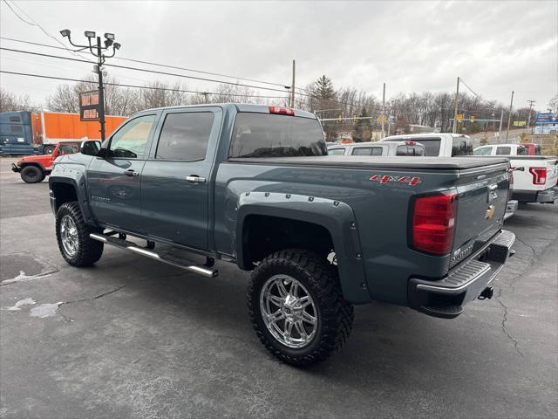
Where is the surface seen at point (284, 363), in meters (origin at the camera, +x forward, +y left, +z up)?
(3.05, -0.05, -1.23)

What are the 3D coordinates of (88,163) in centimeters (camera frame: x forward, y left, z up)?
(493, 245, 59)

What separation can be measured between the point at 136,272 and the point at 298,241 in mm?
2956

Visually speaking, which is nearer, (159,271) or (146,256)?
(146,256)

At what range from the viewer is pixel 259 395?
2.65 metres

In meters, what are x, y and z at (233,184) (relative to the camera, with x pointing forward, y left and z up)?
(3.23, 0.39, 0.21)

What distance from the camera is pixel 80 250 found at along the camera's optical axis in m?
5.12

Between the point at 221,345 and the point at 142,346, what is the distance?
666mm

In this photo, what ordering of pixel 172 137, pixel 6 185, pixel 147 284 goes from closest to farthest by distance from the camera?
pixel 172 137 < pixel 147 284 < pixel 6 185

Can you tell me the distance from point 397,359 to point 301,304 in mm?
962

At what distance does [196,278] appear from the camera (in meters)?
5.03

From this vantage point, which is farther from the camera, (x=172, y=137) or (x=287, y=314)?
(x=172, y=137)

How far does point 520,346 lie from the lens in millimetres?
3348

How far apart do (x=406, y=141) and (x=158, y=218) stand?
7.26m

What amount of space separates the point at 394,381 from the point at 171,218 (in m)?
2.47

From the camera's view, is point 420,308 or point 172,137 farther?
point 172,137

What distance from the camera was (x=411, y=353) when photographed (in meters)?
3.23

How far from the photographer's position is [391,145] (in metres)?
8.97

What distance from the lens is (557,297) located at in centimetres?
451

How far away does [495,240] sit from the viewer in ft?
11.0

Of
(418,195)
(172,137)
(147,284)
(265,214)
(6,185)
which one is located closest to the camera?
(418,195)

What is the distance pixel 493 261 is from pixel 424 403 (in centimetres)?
139

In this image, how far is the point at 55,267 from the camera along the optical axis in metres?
5.34
